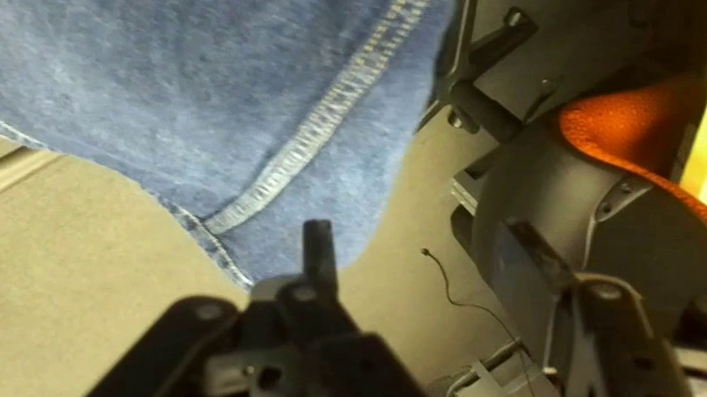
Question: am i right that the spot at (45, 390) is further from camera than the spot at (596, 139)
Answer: yep

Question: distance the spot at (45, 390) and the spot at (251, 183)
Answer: Between the spot at (45, 390) and the spot at (251, 183), the distance is 187 cm.

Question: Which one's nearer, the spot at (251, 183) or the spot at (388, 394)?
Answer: Of the spot at (388, 394) and the spot at (251, 183), the one nearer the lens is the spot at (388, 394).

